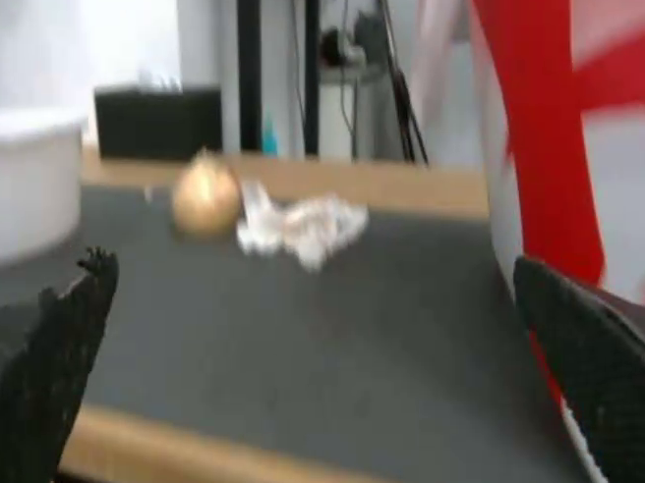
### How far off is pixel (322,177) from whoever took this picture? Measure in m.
roughly 0.770 m

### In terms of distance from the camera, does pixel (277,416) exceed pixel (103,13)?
no

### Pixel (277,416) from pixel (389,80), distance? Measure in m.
roughly 2.590 m

